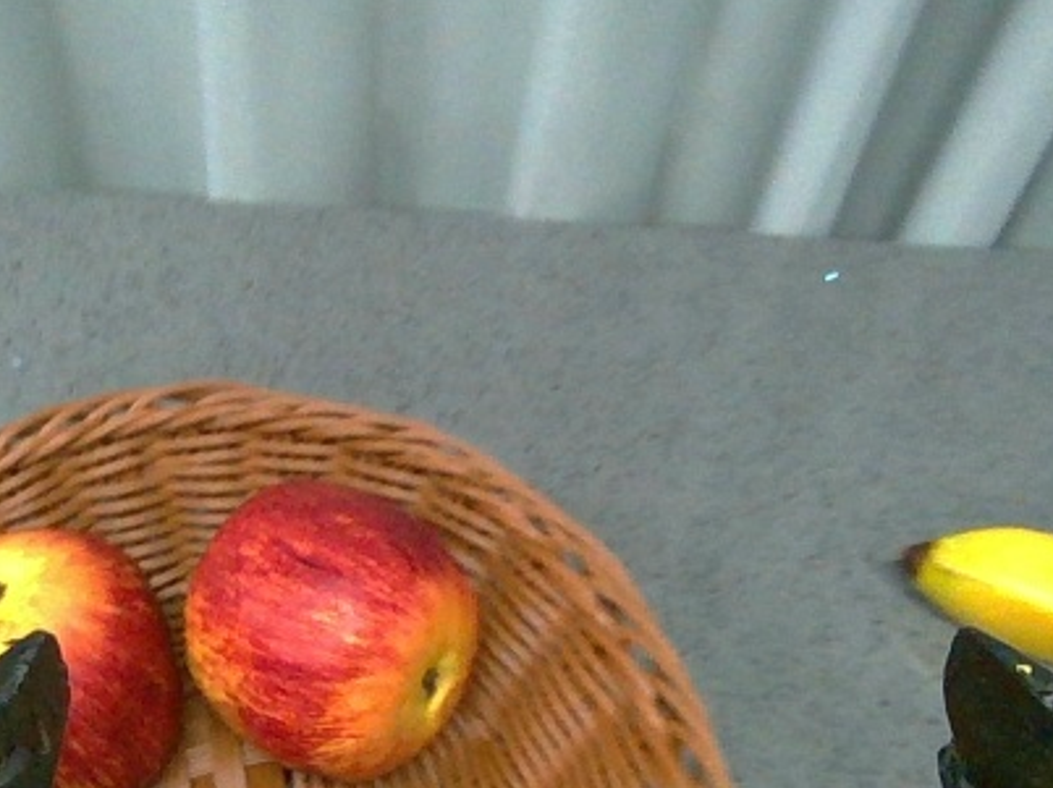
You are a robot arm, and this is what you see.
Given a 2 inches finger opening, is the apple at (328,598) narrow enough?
nope

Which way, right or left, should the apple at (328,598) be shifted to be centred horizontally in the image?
right

